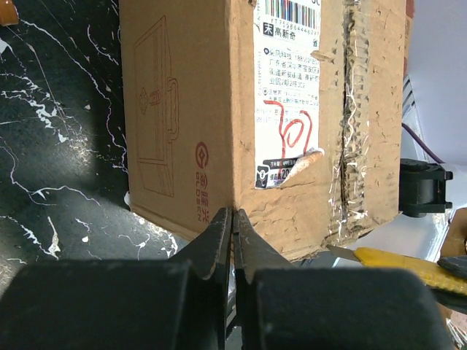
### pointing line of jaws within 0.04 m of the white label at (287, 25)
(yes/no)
no

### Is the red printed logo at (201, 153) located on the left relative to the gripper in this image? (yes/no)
yes

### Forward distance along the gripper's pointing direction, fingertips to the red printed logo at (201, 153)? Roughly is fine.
0.03 m

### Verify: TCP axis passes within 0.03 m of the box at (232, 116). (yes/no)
no

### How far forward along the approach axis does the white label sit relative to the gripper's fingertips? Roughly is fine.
0.08 m

